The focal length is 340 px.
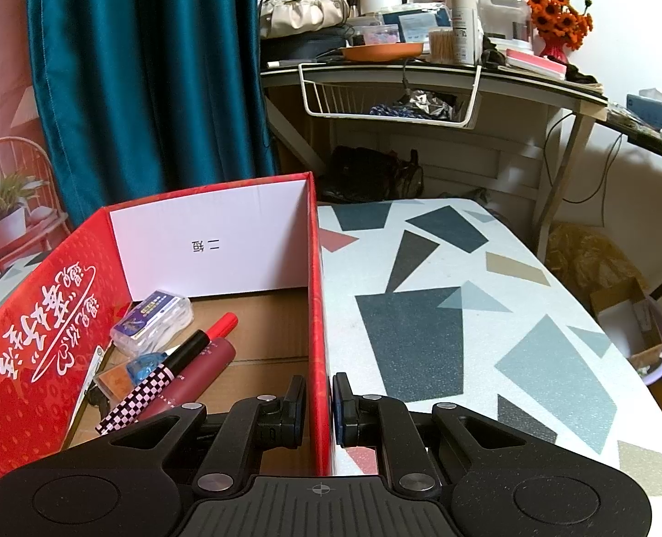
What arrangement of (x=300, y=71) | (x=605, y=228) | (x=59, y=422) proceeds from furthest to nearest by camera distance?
(x=605, y=228) > (x=300, y=71) > (x=59, y=422)

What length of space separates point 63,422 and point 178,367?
0.118m

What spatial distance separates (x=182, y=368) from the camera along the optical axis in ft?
0.817

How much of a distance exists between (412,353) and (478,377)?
0.063 m

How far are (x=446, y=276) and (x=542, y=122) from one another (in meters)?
0.898

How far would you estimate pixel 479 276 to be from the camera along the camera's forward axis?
39.2cm

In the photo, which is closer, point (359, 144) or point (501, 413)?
point (501, 413)

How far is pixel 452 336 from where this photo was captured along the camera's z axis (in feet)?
1.010

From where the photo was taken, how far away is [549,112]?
865mm

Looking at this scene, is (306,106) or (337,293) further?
(306,106)

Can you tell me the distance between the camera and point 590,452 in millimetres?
182

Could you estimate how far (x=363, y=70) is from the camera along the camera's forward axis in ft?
1.980

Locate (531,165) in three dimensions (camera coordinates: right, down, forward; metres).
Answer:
(0.673, -0.360, 0.981)

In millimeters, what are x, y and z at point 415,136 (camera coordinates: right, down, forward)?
(295, -466, 1118)

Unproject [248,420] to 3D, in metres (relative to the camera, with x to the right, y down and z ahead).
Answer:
(-0.020, 0.036, 0.075)

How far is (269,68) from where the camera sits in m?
0.647

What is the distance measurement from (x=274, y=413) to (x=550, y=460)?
2.92 inches

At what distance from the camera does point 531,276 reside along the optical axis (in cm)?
38.8

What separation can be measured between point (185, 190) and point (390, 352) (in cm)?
24.8

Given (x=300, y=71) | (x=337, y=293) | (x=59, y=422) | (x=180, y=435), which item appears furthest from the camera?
(x=300, y=71)

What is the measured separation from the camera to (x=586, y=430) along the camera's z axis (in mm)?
199

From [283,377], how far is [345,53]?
61.2 centimetres

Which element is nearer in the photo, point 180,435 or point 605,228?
point 180,435
